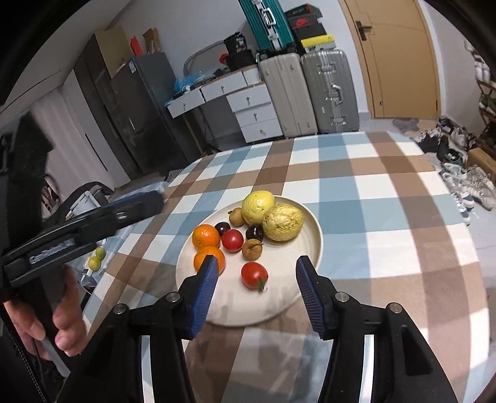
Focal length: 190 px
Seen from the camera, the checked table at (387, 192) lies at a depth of 0.28 m.
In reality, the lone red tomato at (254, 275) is 0.04 m wide.
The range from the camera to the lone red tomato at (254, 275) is 0.23 m.
